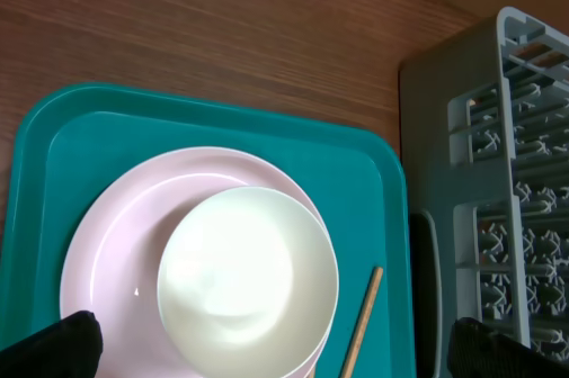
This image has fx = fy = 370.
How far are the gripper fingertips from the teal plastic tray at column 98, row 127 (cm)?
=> 20.6 centimetres.
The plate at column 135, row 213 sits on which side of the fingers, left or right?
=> Left.
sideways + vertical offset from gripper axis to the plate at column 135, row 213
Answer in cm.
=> Left: 9.0 centimetres, then down: 3.8 centimetres.
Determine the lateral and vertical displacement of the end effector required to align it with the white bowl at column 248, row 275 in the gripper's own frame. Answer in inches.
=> Left: 0.8 inches, then down: 3.7 inches.
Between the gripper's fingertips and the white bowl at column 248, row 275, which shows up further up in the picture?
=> The white bowl at column 248, row 275.
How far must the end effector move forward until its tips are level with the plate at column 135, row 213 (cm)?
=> 13.8 centimetres.
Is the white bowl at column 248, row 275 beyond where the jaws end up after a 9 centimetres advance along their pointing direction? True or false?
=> True.
